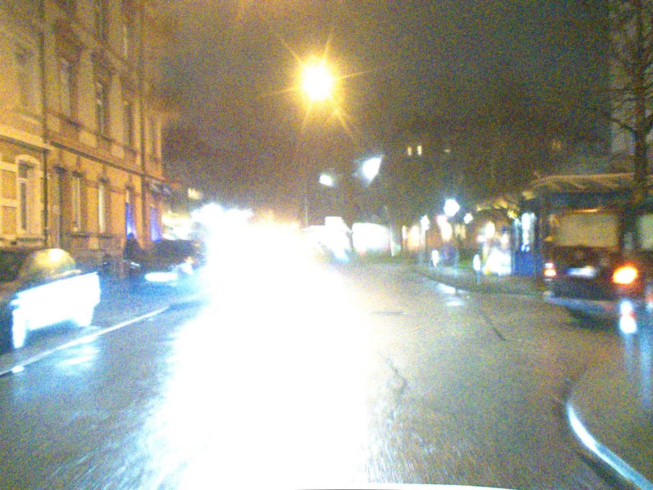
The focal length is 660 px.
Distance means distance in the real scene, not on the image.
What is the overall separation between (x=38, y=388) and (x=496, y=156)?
2753cm

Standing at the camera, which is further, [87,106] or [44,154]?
[87,106]

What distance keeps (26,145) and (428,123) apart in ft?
113

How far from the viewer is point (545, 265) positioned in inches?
449

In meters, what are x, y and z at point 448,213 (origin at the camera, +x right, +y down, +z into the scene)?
(6.91, -1.69, 37.14)

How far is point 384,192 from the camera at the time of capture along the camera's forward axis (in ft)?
162

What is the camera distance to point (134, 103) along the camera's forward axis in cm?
3059

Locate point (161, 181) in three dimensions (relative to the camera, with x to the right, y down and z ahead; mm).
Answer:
(-8394, -3112, 33898)

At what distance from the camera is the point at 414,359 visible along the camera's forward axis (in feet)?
26.7

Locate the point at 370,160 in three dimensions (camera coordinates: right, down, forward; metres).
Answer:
(3.23, -5.88, 48.09)

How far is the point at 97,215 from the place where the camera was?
83.6 ft

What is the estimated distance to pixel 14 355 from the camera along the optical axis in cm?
946

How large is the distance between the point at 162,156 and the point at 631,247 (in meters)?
28.2

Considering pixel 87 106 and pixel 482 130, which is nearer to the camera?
pixel 87 106

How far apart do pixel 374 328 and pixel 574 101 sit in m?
10.1

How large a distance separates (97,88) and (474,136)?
16722mm

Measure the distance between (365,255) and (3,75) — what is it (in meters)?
32.8

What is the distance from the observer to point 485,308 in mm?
13463

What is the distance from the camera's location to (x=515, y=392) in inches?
266

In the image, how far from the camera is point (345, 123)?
4943 centimetres

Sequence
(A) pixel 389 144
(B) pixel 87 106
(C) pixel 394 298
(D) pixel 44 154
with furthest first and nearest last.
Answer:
(A) pixel 389 144, (B) pixel 87 106, (D) pixel 44 154, (C) pixel 394 298

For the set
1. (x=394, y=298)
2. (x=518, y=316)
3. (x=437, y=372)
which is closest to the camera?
(x=437, y=372)
